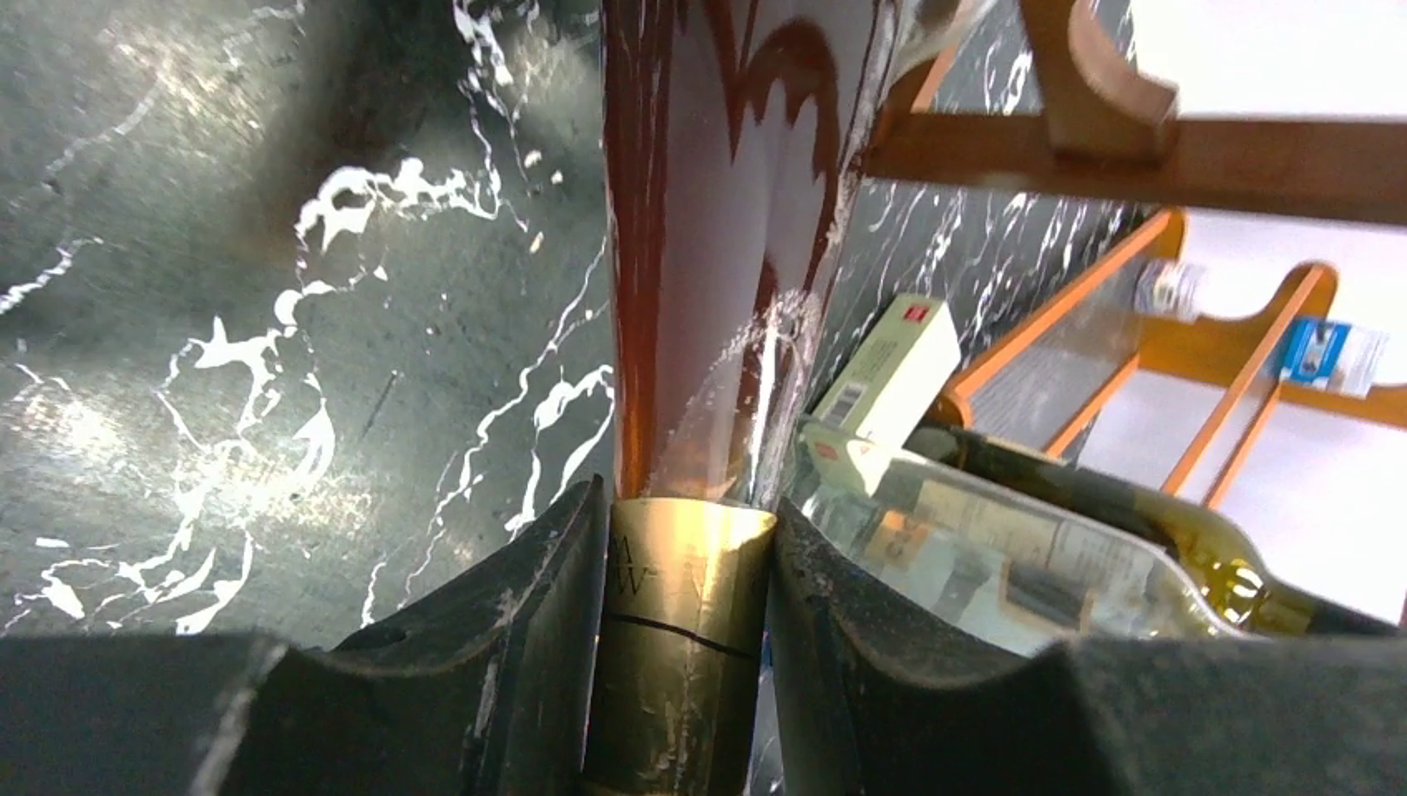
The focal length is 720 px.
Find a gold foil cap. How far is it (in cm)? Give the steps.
Pixel: (691, 546)
Edge pixels: (599, 642), (759, 660)
Size in the image = √((759 - 599)² + (660 - 642)²) = 161 px
Physical size ≈ 2.7 cm
Distance from the camera = focal length · physical size / size in the image = 720 · 2.7 / 161 = 12.1 cm
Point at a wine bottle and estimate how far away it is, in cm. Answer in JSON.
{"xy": [1258, 601], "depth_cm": 33.3}
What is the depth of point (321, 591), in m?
0.237
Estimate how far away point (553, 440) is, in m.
0.288
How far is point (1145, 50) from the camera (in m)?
0.634
